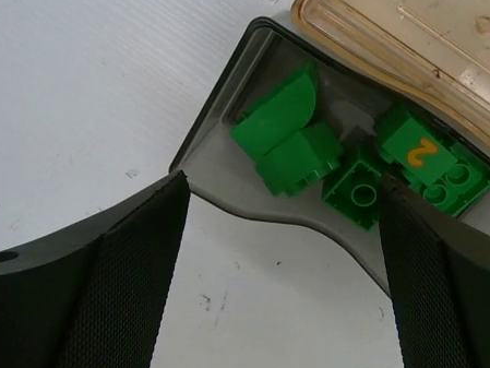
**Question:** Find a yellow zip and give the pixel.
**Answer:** I'd need a view that shows the yellow zip, and this one doesn't.

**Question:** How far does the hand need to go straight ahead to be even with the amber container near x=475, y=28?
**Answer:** About 8.9 centimeters, forward only.

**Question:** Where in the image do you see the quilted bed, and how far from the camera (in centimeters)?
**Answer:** This image doesn't seem to have a quilted bed in it.

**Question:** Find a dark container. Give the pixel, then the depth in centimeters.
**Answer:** x=212, y=161, 19.4 centimeters

